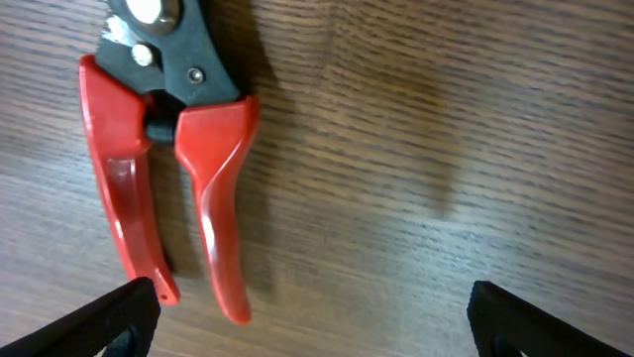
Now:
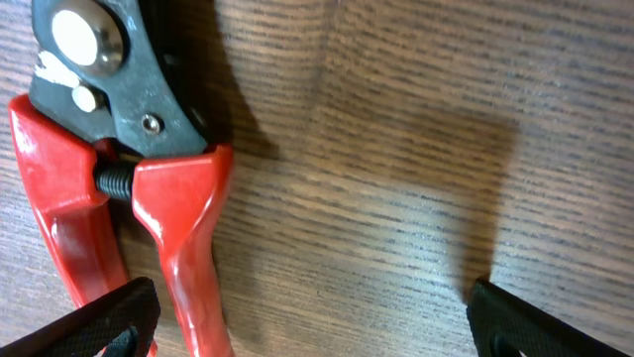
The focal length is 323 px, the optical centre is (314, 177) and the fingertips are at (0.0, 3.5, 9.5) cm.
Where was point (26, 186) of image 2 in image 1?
[88, 133]
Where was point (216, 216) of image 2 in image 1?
[242, 161]
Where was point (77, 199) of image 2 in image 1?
[129, 143]
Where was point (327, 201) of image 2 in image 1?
[334, 150]
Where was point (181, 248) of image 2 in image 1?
[212, 186]
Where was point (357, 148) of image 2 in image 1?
[359, 101]
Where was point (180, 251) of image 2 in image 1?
[211, 189]
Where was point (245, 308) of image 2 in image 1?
[260, 257]
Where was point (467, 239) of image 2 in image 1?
[453, 183]
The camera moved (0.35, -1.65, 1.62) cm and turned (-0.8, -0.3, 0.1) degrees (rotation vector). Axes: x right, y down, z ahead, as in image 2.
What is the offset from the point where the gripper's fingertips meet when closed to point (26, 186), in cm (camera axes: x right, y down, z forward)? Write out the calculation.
In image 1: (88, 133)
Lens distortion: small
Corrected for the turn = (88, 133) rotated by (0.8, 0.3, -0.1) degrees = (90, 129)
Disparity in x = 90 − 26 = 64 px
Pixels from centre = 90 − 314 = -224 px
Depth = (focal length × move right − pixels from centre × move ahead) ÷ disparity = (323 × 0.35 − (-224) × 1.62) ÷ 64 = (113.05 − (-362.88)) ÷ 64 = 475.93 ÷ 64 = 7.4 cm
Right of the camera = (x − centre x) × depth ÷ focal length = (26 − 314) × 7.4 ÷ 323 = -6.6 cm
Down from the camera = (y − centre y) × depth ÷ focal length = (186 − 177) × 7.4 ÷ 323 = 0.2 cm
From the fingertips = (right, down, depth) − fingertips = (-6.6, 0.2, 7.4) − (0.0, 3.5, 9.5) = (-6.6, -3.3, -2.1) cm
Would closing now pinch that exact spot? no
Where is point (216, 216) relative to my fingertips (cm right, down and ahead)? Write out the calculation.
In image 1: (242, 161)
Lens distortion: small
Corrected for the turn = (242, 161) rotated by (0.8, 0.3, -0.1) degrees = (244, 157)
Disparity in y = 157 − 216 = -59 px
Pixels from centre = 157 − 177 = -20 px
Depth = (focal length × move down − pixels from centre × move ahead) ÷ disparity = (323 × (-1.65) − (-20) × 1.62) ÷ (-59) = (-532.95 − (-32.4)) ÷ (-59) = -500.55 ÷ (-59) = 8.5 cm
Right of the camera = (x − centre x) × depth ÷ focal length = (216 − 314) × 8.5 ÷ 323 = -2.6 cm
Down from the camera = (y − centre y) × depth ÷ focal length = (216 − 177) × 8.5 ÷ 323 = 1.0 cm
From the fingertips = (right, down, depth) − fingertips = (-2.6, 1.0, 8.5) − (0.0, 3.5, 9.5) = (-2.6, -2.5, -1.0) cm
Would closing now pinch that exact spot? no
